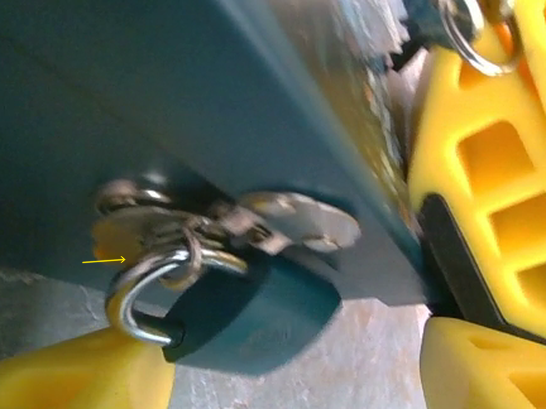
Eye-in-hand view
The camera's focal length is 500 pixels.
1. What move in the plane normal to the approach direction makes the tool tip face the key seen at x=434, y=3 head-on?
2.0 cm to the right, 6.1 cm up
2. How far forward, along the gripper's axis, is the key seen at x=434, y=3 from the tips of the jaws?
0.7 cm
